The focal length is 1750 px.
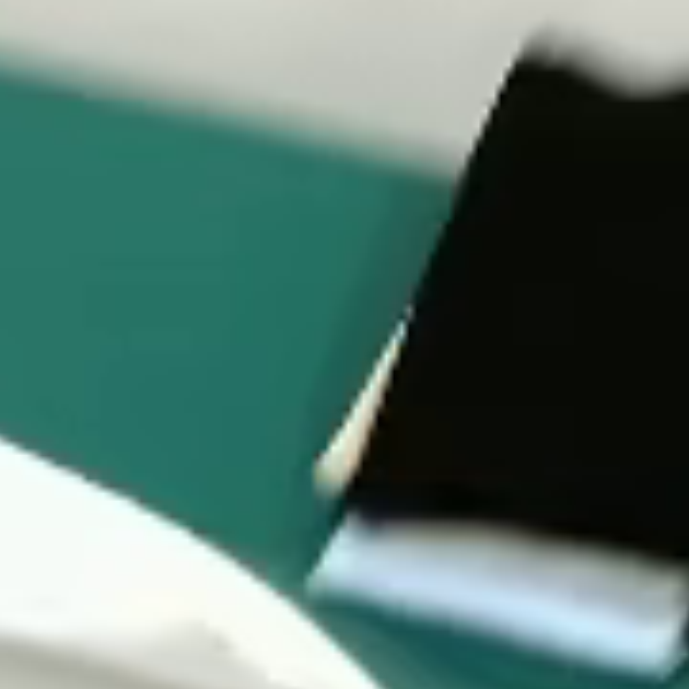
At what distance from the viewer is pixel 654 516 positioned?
67.2 cm

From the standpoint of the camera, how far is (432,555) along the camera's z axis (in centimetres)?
69.4

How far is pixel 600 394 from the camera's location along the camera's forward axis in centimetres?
70.8

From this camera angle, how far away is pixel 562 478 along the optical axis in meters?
0.682

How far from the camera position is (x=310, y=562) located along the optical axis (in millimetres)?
716

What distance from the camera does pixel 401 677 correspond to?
698 mm

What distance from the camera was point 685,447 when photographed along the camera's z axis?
691mm
